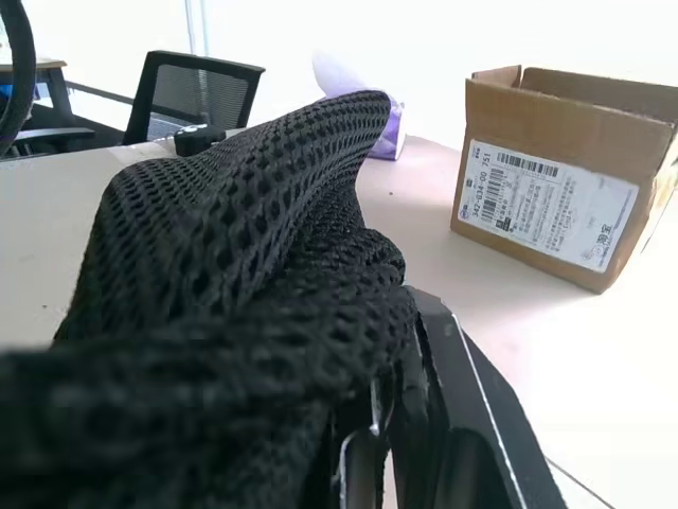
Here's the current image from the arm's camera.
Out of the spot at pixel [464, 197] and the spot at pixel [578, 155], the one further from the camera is the spot at pixel [464, 197].
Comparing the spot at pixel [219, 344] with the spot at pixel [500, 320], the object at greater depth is the spot at pixel [500, 320].
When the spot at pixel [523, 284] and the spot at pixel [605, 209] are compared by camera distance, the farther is the spot at pixel [523, 284].
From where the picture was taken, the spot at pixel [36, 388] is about 0.045 m away.
